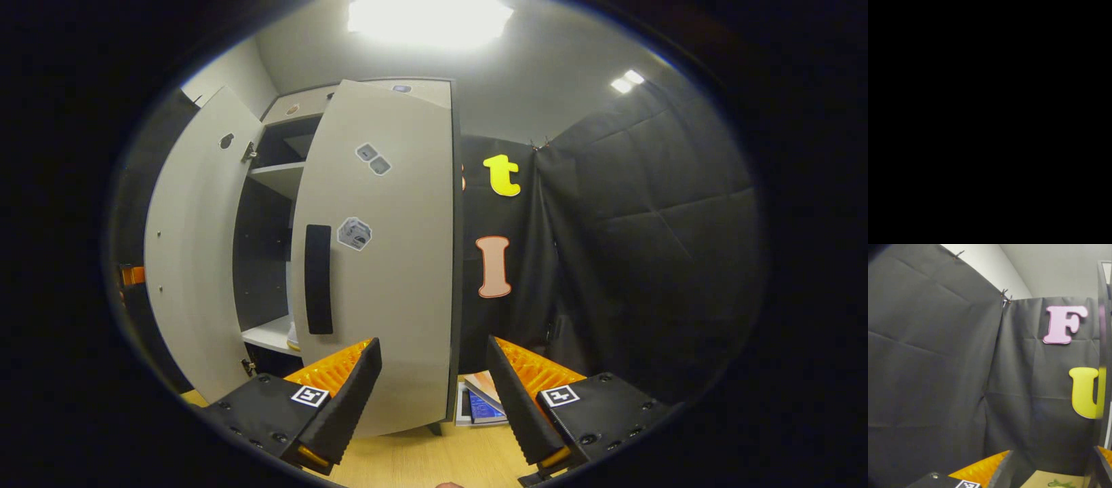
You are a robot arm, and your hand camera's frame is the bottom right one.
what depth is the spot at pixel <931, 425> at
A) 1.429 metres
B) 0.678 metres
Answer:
B
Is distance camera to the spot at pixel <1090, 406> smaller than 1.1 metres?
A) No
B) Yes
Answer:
B
